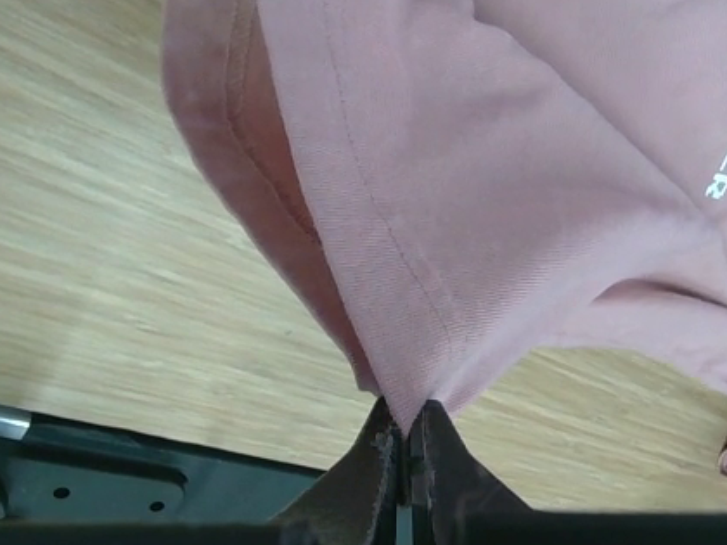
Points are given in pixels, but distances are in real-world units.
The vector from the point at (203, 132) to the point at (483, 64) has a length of 9.8 cm.
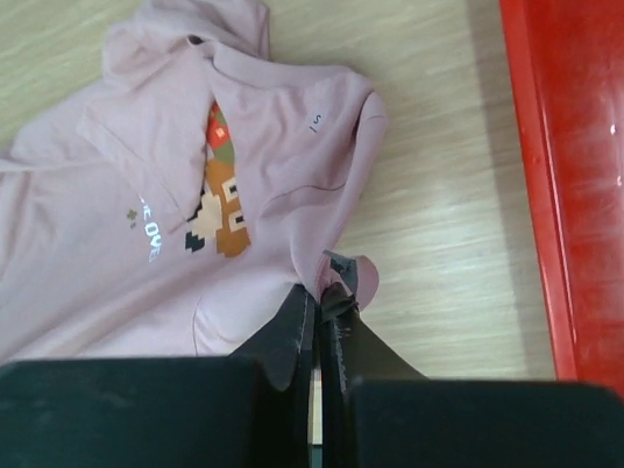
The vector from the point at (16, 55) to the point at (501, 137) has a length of 51.8 cm.
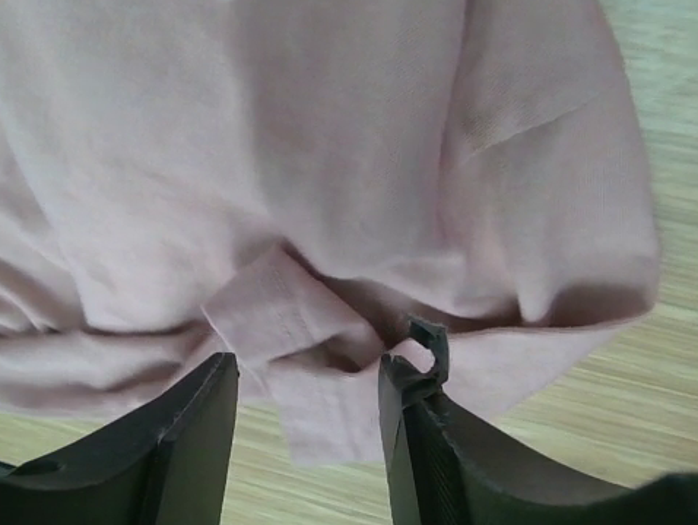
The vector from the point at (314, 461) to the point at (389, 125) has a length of 15.2 cm.
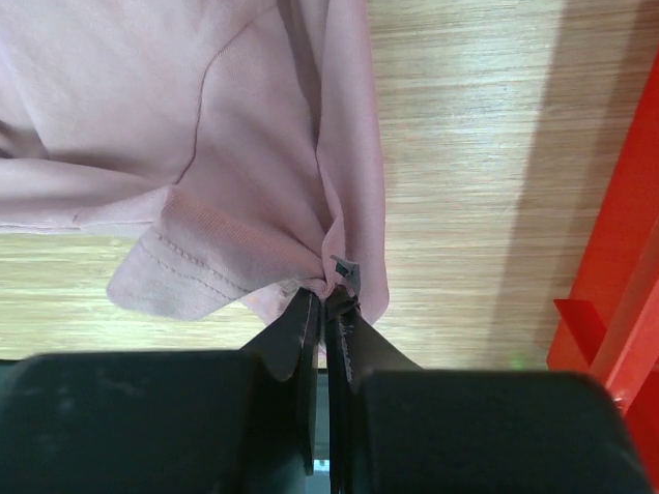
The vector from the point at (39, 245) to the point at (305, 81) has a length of 19.7 cm.
